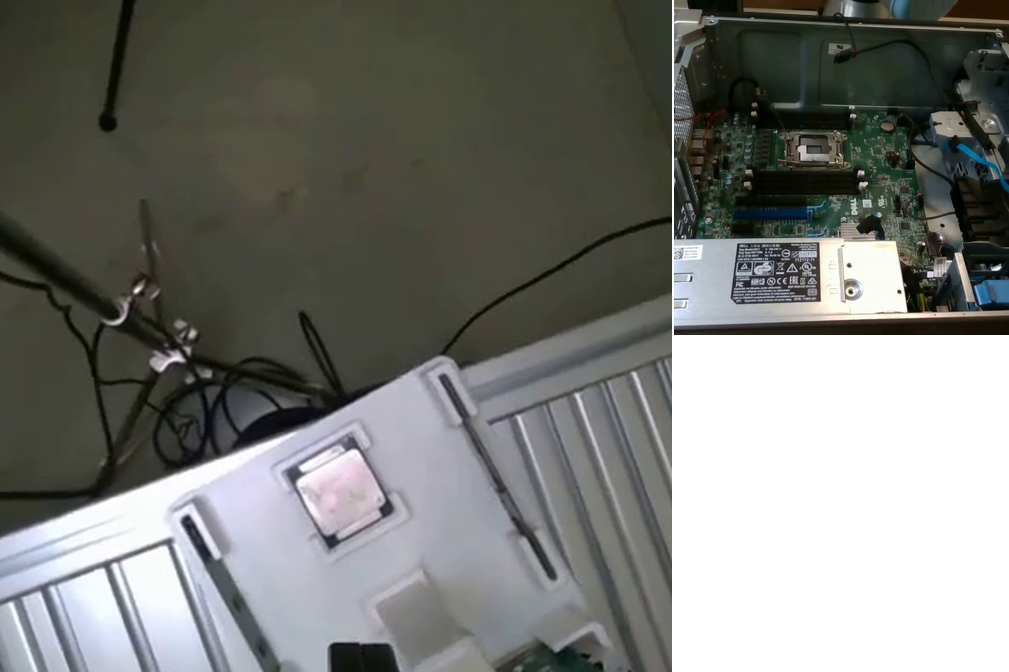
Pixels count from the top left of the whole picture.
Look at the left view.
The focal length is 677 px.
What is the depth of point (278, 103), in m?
1.311
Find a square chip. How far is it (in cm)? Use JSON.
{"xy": [341, 492], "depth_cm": 38.8}
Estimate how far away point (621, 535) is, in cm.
41.8
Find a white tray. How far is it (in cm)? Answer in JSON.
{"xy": [434, 448], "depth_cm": 40.5}
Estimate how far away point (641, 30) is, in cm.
131.1
